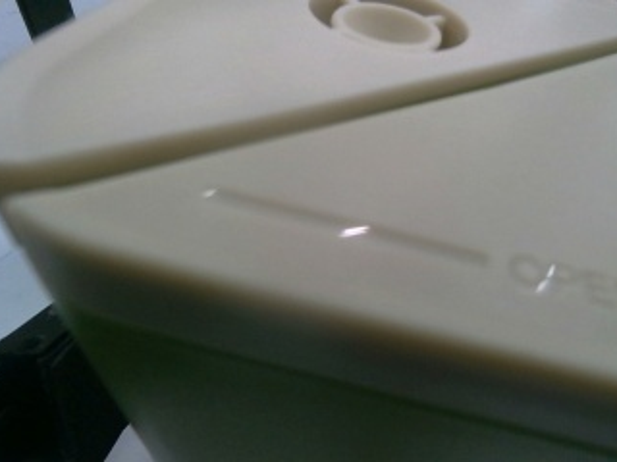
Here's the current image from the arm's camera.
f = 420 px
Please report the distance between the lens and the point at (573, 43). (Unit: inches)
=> 1.6 in
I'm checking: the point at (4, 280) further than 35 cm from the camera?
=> Nope
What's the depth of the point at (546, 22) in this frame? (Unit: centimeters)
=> 4.5 cm
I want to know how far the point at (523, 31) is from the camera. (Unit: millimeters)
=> 43 mm
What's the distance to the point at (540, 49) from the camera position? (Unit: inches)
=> 1.6 in
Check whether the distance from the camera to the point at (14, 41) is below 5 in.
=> Nope
